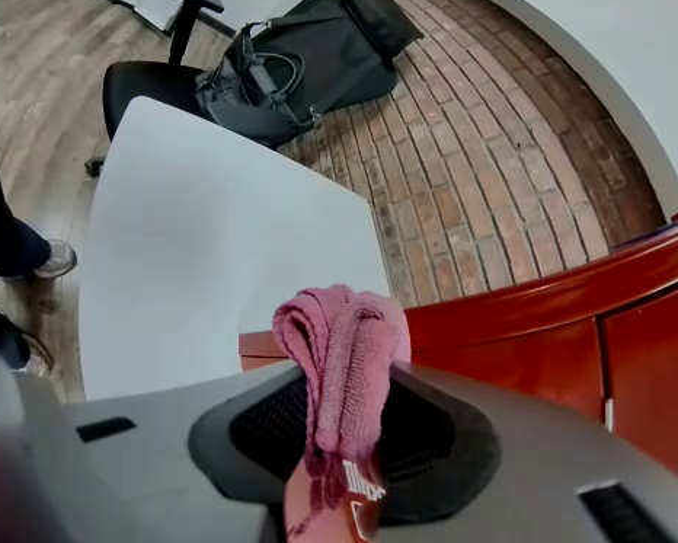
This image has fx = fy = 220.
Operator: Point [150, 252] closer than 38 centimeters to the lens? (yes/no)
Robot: yes
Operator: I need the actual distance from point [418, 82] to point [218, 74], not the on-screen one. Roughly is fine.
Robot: The distance is about 73 centimeters.
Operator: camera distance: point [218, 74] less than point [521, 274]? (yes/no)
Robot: no
